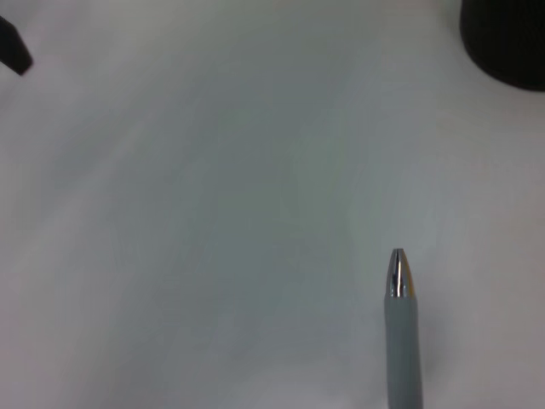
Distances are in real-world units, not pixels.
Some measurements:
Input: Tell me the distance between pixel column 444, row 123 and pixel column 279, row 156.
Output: Around 3.3 in, point to point.
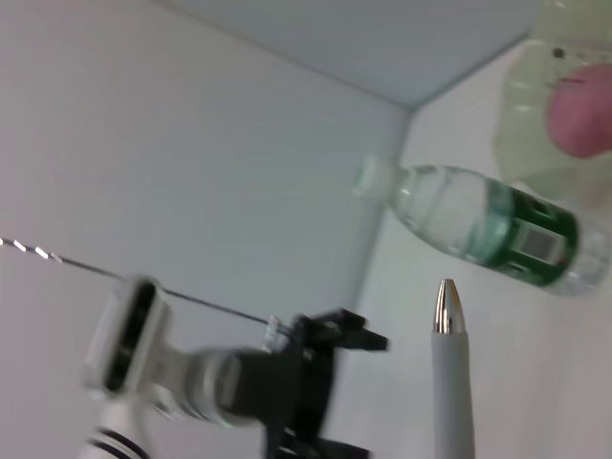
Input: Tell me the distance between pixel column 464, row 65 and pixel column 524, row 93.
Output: Around 9.5 in, point to point.
